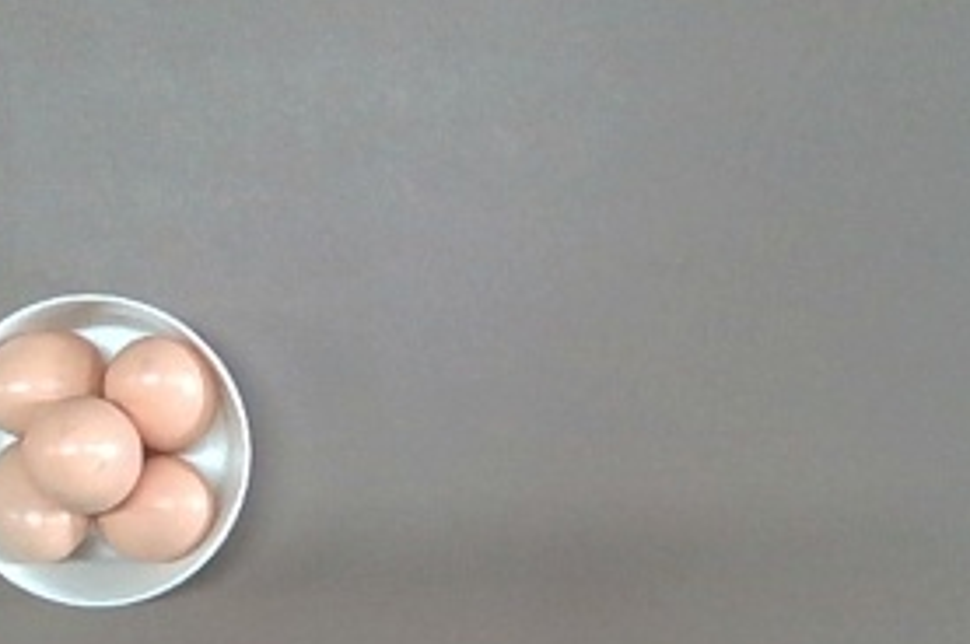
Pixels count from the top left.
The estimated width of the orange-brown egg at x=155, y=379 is 4.2 centimeters.
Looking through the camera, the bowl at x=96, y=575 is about 53.4 centimeters away.
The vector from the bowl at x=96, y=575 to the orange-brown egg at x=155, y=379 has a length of 8.4 centimeters.
